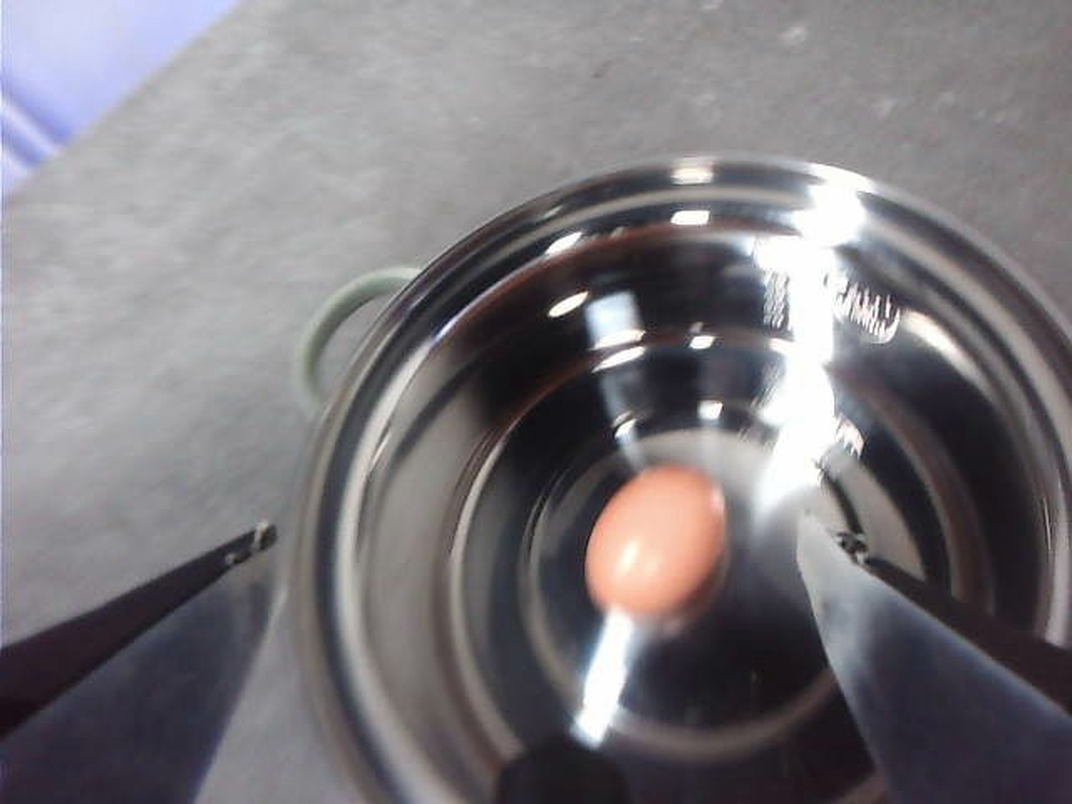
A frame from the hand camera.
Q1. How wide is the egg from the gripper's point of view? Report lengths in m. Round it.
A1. Roughly 0.05 m.

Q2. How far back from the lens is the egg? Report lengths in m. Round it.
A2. Roughly 0.26 m.

